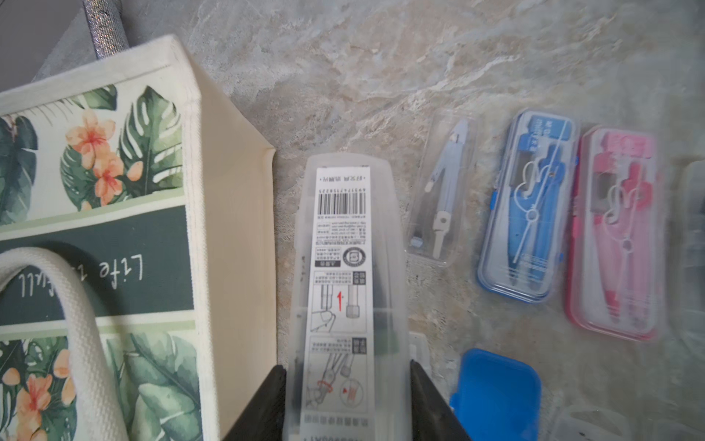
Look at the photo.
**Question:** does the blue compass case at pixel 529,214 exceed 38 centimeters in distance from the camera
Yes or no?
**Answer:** no

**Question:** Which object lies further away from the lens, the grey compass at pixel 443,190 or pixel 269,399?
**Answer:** the grey compass at pixel 443,190

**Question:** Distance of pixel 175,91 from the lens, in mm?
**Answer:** ~159 millimeters

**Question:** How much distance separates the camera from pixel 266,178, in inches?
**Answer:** ~9.7 inches

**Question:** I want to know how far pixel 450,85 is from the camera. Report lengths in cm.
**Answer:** ~25.9 centimeters

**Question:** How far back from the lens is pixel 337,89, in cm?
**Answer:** ~28.3 centimeters

